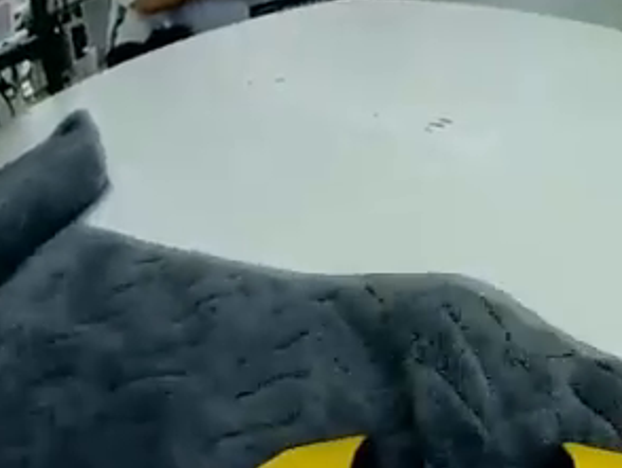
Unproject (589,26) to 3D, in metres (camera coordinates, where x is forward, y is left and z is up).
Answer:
(0.611, -0.455, 0.376)

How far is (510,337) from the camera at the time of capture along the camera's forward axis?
0.125 metres

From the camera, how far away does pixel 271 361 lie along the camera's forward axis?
141 mm

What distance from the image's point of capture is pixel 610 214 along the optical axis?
7.39 inches

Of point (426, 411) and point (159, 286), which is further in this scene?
point (159, 286)

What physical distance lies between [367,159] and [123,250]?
0.151 meters

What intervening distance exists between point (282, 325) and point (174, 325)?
44 millimetres

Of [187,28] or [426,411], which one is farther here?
[187,28]

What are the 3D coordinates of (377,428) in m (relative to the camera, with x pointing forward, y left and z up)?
(0.113, -0.016, -0.053)

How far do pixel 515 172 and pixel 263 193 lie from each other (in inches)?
5.66

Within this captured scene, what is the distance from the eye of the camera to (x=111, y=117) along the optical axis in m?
0.461

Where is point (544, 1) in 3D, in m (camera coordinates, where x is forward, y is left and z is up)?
(1.969, -1.177, 1.309)

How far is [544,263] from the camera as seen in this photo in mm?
169

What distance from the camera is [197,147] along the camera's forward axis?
0.330 metres

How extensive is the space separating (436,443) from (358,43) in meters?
0.540

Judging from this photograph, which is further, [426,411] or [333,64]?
[333,64]

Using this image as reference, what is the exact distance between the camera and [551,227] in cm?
18.7

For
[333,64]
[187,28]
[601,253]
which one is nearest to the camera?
[601,253]

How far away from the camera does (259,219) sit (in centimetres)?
23.4

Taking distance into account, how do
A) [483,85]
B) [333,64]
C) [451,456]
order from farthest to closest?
[333,64] > [483,85] > [451,456]

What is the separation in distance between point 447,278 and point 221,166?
18.8 cm

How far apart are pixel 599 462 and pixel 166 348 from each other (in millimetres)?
142

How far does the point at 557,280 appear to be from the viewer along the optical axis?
160mm
